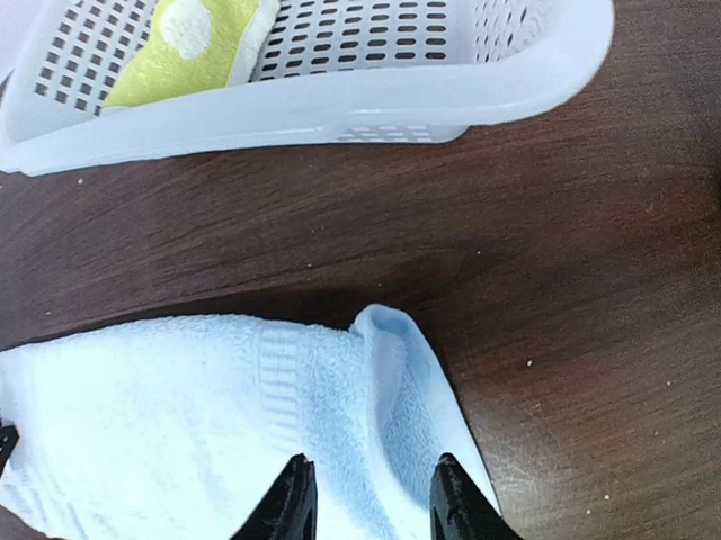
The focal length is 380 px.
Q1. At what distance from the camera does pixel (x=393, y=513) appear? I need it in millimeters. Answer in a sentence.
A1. Pixel (x=393, y=513) has a depth from the camera of 143 millimeters.

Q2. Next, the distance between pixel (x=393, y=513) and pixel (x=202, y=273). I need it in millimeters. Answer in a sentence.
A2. As the crow flies, pixel (x=393, y=513) to pixel (x=202, y=273) is 157 millimeters.

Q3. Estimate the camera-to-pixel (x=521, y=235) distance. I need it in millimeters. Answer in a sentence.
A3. Looking through the camera, pixel (x=521, y=235) is about 162 millimeters away.

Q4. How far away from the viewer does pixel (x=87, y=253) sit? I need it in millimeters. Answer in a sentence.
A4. From where the picture was taken, pixel (x=87, y=253) is about 230 millimeters away.

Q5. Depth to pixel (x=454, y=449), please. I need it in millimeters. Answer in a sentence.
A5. Pixel (x=454, y=449) has a depth from the camera of 152 millimeters.

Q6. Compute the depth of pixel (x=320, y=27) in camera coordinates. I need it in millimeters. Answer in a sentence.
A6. Along the camera's viewing axis, pixel (x=320, y=27) is 191 millimeters out.

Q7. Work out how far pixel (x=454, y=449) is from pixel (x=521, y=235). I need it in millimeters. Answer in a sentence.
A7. The distance of pixel (x=454, y=449) from pixel (x=521, y=235) is about 100 millimeters.

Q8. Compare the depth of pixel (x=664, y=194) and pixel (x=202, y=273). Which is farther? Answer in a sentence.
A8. Between pixel (x=664, y=194) and pixel (x=202, y=273), the object deeper in the scene is pixel (x=202, y=273).

